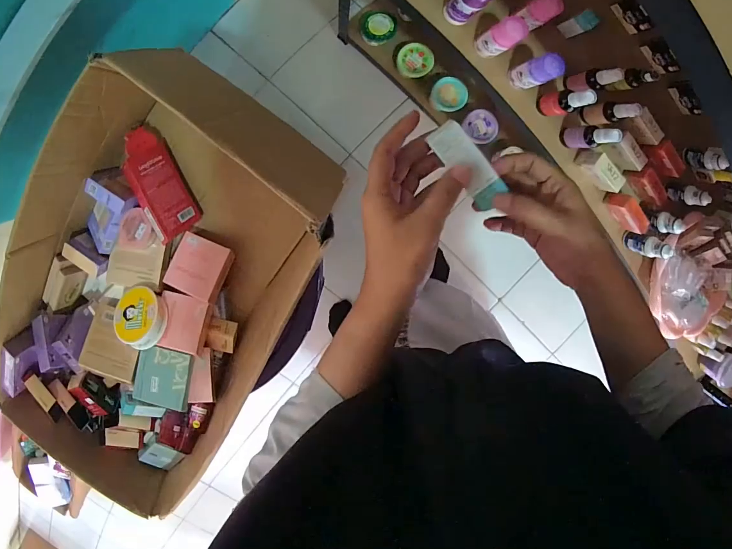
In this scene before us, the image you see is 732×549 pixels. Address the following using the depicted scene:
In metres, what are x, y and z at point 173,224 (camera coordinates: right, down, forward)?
(-0.267, -0.071, 0.494)

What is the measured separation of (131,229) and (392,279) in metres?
0.423

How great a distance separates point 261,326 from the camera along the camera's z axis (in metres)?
0.549

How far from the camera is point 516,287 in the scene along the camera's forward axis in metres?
1.142

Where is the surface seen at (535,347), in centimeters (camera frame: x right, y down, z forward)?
(54.1, 23.3, 116.8)

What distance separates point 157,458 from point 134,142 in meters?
0.495

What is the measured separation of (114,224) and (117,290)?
0.370 feet

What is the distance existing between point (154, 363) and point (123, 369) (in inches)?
2.61

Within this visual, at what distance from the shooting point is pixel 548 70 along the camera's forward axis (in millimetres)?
411

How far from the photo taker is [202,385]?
1.811ft

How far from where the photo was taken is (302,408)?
0.297m

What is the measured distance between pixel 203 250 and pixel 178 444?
0.302 meters

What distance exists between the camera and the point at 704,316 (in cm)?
57.5

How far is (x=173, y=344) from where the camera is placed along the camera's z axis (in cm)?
50.4

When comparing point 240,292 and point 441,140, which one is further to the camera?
point 240,292

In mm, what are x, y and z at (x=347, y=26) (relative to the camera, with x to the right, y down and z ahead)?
(-72, -582, 800)

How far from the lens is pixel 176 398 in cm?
49.1

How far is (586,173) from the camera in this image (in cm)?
53.2

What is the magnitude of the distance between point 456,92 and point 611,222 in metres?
0.446
